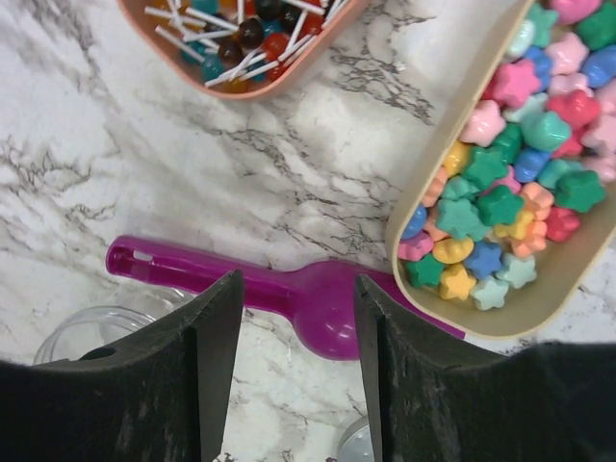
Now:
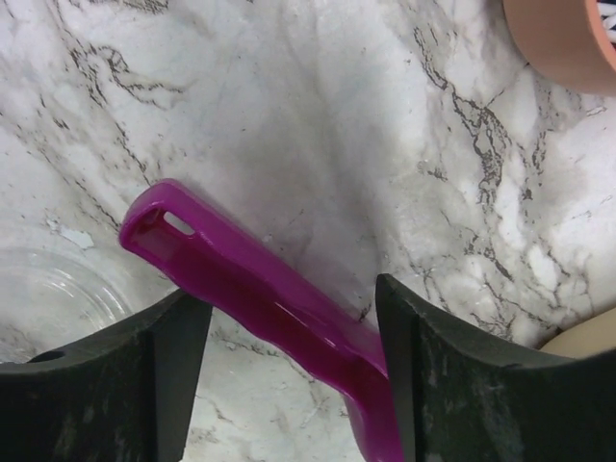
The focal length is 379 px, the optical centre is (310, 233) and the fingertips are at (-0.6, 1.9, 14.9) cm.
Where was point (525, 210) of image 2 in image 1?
[310, 163]
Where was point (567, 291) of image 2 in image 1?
[377, 191]
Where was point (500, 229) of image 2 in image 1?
[305, 180]
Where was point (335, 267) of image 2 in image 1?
[235, 250]
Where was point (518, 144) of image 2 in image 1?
[277, 135]
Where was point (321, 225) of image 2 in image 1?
[213, 232]
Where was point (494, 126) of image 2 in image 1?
[258, 134]
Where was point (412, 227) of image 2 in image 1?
[258, 207]
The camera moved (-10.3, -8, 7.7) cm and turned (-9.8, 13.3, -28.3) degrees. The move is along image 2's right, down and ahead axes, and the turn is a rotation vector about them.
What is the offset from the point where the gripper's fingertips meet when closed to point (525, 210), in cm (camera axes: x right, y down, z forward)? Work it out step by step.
In image 1: (310, 163)
Lens distortion: small
With the camera's turn undone = (310, 163) rotated by (9.8, -13.3, 28.3) degrees = (274, 81)
Parallax in x = 274 - 525 = -251 px
Pixels from centre = 274 - 310 = -36 px
Depth = (focal length * move right - pixels from centre * move ahead) / parallax = (379 * (-10.3) - (-36) * 7.7) / (-251) = (-3903.7 - (-277.2)) / (-251) = -3626.5 / (-251) = 14.4 cm
Right of the camera = (x - centre x) * depth / focal length = (525 - 310) * 14.4 / 379 = 8.2 cm
Down from the camera = (y - centre y) * depth / focal length = (210 - 233) * 14.4 / 379 = -0.9 cm
From the fingertips = (right, down, depth) - fingertips = (8.2, -0.9, 14.4) - (-0.6, 1.9, 14.9) = (8.8, -2.8, -0.5) cm
Between the fingers? no
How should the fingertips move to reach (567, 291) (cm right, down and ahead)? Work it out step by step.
In image 1: (377, 191)
Lens distortion: small
With the camera's turn undone = (377, 191) rotated by (9.8, -13.3, 28.3) degrees = (320, 144)
Parallax in x = 320 - 567 = -247 px
Pixels from centre = 320 - 310 = 10 px
Depth = (focal length * move right - pixels from centre * move ahead) / parallax = (379 * (-10.3) - 10 * 7.7) / (-247) = (-3903.7 - 77) / (-247) = -3980.7 / (-247) = 16.1 cm
Right of the camera ≈ 11.1 cm
Down from the camera ≈ 2.5 cm
From the fingertips = (right, down, depth) - fingertips = (11.1, 2.5, 16.1) - (-0.6, 1.9, 14.9) = (11.7, 0.6, 1.2) cm
Between the fingers? no
